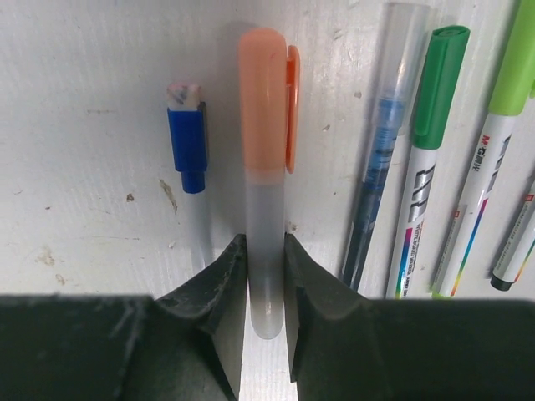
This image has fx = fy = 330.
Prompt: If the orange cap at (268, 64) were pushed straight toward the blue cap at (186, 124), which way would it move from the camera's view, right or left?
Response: Left

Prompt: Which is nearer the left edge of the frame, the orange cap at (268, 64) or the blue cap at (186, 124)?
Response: The blue cap

